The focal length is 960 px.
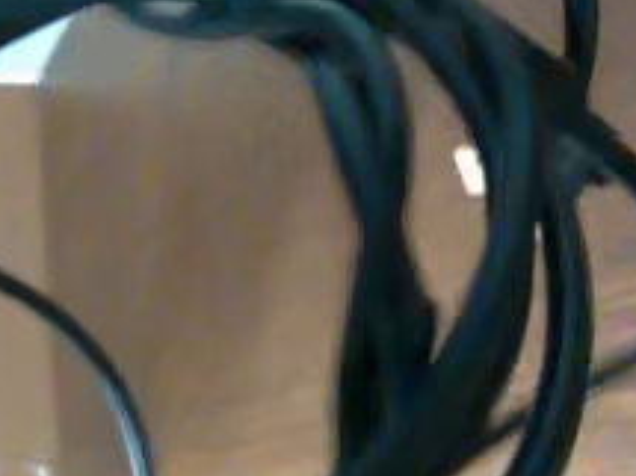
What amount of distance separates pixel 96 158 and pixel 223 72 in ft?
0.94

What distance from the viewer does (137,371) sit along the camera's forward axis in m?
0.71

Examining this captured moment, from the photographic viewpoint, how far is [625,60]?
0.29 m

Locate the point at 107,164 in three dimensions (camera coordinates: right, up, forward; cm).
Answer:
(-17.3, 6.0, 77.5)

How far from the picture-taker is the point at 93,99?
2.698 ft

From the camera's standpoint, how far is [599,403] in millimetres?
303

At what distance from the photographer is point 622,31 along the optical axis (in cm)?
29.4

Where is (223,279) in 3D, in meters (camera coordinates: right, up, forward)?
(-0.057, -0.024, 0.564)

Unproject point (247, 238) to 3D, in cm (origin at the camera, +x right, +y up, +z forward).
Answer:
(-4.1, 0.0, 53.3)

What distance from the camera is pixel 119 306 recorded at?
29.50 inches

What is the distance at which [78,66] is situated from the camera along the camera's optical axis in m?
0.86

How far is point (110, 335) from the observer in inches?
30.15

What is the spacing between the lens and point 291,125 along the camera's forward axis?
0.48m
